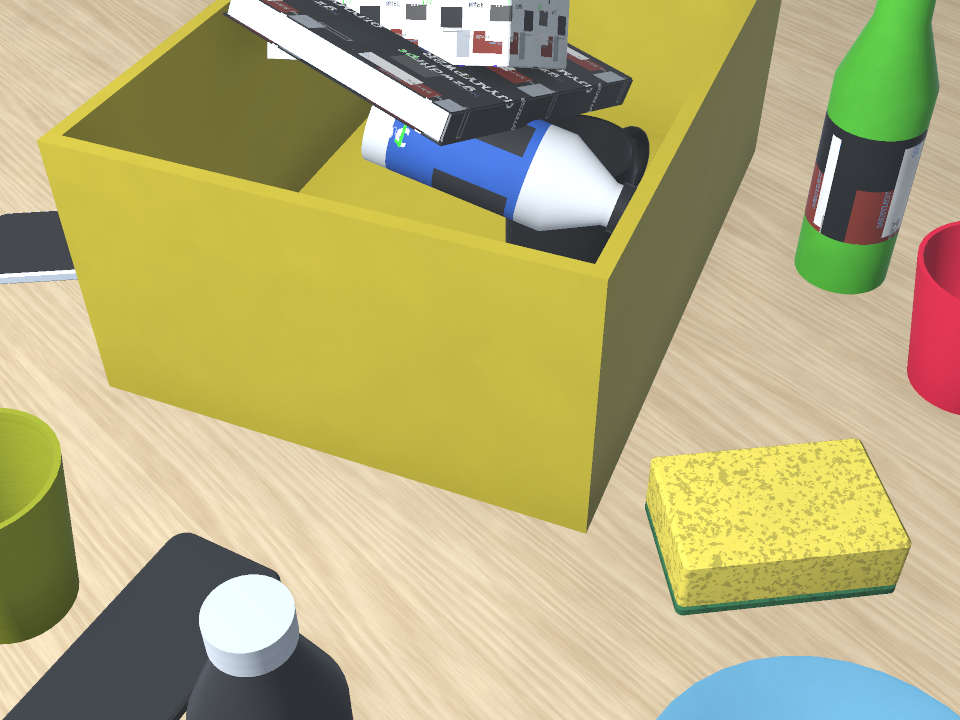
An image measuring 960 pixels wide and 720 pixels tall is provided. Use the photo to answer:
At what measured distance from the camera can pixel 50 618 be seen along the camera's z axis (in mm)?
578

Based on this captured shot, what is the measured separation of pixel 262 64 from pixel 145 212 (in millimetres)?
203

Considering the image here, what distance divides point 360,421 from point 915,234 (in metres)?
0.424

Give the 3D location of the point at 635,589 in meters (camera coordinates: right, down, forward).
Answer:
(0.078, 0.116, 0.598)

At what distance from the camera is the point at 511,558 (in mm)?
613

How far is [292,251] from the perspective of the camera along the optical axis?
57.5cm

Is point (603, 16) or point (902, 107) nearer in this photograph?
point (902, 107)

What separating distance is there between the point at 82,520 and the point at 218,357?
11.2 centimetres

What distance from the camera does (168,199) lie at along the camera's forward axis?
58.6 cm

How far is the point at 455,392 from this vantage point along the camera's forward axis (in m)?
0.594

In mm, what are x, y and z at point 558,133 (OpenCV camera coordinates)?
(44, -128, 671)

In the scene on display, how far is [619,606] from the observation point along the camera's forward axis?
591mm

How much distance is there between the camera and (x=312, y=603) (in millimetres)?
593

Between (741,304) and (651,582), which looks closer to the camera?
(651,582)

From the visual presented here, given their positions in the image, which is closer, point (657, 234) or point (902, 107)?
point (657, 234)

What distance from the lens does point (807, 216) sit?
76.3 centimetres

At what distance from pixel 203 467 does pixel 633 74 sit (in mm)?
445

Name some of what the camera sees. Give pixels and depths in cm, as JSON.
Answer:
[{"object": "sponge", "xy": [773, 526], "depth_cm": 57.8}, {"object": "book", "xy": [425, 76], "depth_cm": 62.1}]
